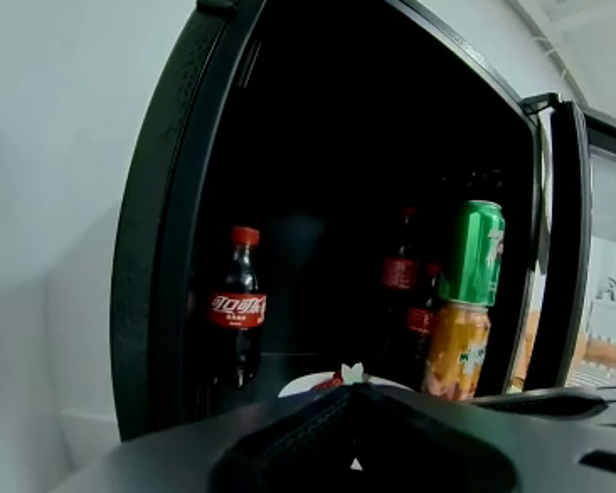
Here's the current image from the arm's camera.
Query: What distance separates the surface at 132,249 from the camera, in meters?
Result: 0.106
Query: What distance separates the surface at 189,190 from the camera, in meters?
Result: 0.114
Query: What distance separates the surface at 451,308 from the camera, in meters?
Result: 0.237
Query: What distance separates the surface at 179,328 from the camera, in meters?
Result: 0.113
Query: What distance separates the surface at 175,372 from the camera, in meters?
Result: 0.113
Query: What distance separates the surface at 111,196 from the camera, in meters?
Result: 0.431
